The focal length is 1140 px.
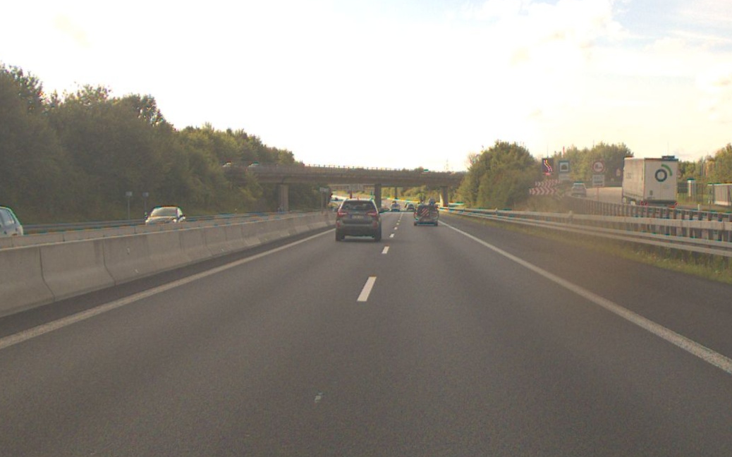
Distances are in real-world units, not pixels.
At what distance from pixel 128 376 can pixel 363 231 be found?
116ft

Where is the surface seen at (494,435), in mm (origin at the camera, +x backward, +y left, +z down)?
(-7718, -877, 1339)

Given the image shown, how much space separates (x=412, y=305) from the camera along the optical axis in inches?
690

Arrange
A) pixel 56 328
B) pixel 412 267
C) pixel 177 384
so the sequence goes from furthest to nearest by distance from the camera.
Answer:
pixel 412 267 > pixel 56 328 > pixel 177 384

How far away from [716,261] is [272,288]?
10.5 meters

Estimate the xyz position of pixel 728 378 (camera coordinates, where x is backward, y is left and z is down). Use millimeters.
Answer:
(-10082, -3272, 1290)

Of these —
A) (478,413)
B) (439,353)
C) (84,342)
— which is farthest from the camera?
(84,342)

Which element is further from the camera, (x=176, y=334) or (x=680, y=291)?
(x=680, y=291)

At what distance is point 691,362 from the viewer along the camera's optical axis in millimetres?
11198

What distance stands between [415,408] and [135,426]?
2.04 meters

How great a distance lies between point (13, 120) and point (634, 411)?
220ft

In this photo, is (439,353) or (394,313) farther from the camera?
(394,313)

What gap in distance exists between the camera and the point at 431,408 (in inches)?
346

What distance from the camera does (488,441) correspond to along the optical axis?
751 cm

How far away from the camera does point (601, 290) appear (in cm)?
2025

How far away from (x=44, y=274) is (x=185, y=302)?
211 cm

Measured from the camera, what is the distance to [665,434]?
7569 mm

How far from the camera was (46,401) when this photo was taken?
901 centimetres

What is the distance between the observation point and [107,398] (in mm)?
9189

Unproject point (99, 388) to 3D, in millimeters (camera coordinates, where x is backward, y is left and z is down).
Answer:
(-9631, 2188, 1254)

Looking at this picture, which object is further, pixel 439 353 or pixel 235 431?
pixel 439 353

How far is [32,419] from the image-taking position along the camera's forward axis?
8.35 meters

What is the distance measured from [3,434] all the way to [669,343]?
299 inches
